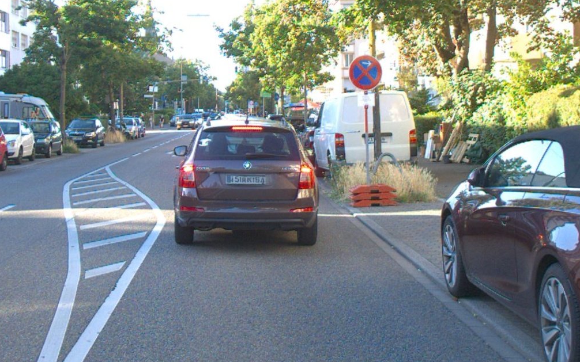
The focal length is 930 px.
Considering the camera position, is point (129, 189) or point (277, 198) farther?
point (129, 189)

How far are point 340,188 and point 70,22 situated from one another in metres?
28.3

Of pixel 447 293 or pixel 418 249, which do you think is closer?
pixel 447 293

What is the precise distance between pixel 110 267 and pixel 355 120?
11.2 meters

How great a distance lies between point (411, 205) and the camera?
52.0 ft

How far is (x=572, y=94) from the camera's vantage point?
61.1 feet

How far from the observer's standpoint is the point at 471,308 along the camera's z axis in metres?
7.67

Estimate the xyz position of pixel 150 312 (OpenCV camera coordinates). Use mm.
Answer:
(-1098, 983, 7331)

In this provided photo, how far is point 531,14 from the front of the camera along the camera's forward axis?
2618 centimetres

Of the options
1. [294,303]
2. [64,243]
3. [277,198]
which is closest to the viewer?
[294,303]

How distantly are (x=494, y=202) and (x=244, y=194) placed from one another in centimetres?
386

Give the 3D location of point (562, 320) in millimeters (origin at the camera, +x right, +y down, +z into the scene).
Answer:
(1643, 801, 5741)

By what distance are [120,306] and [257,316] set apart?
1.17 meters

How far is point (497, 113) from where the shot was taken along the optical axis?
24.3m

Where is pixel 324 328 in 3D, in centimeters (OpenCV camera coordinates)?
(25, 102, 686)

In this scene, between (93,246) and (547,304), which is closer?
(547,304)

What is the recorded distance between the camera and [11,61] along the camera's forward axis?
7652cm

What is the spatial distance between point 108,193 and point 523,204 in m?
13.0

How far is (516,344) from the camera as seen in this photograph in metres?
6.51

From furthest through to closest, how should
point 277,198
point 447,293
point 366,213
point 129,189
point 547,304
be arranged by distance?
point 129,189 > point 366,213 > point 277,198 > point 447,293 > point 547,304

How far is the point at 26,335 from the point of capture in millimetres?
6535

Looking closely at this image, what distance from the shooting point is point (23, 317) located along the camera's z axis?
22.9 ft

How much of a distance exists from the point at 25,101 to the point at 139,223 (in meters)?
46.5
